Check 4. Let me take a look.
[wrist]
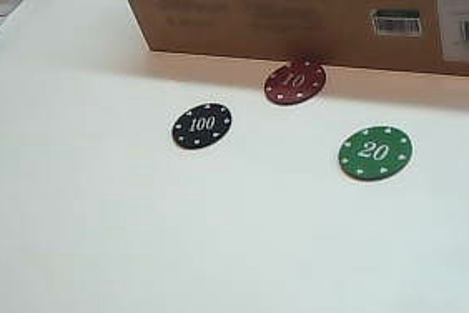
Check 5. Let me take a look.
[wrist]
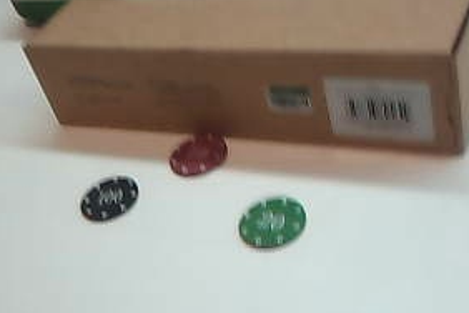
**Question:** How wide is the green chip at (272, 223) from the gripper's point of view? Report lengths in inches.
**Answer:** 1.5 inches

